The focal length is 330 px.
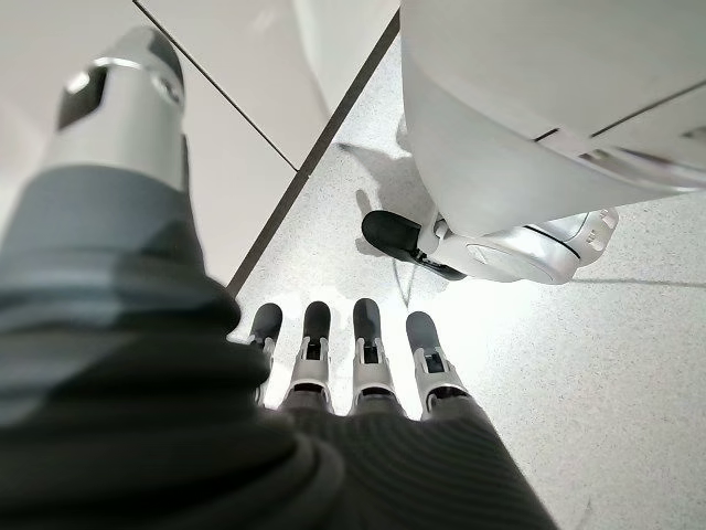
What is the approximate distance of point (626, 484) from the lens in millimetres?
487

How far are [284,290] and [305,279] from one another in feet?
0.15

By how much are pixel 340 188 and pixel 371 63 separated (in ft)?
0.68

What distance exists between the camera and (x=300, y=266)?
23.69 inches

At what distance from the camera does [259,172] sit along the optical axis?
0.44 metres

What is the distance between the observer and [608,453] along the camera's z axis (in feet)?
1.62

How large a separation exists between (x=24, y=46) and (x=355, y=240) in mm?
471

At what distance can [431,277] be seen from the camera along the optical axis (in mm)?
555

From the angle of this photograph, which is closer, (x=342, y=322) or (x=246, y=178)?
(x=246, y=178)

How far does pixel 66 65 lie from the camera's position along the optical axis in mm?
199

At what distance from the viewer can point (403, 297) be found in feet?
1.85

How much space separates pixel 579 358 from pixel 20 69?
0.71 meters

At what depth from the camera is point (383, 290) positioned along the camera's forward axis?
0.57 metres

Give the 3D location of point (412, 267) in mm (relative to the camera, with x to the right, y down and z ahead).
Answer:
(154, -2, 563)

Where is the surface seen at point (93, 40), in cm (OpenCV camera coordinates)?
(-14.5, -14.4, 20.2)

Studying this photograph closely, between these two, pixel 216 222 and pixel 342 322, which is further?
pixel 342 322

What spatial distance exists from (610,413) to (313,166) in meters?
0.62

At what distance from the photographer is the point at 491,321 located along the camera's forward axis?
21.01 inches

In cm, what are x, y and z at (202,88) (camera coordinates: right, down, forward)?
(-10.7, -16.0, 29.0)

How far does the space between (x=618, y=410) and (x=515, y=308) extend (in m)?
0.21
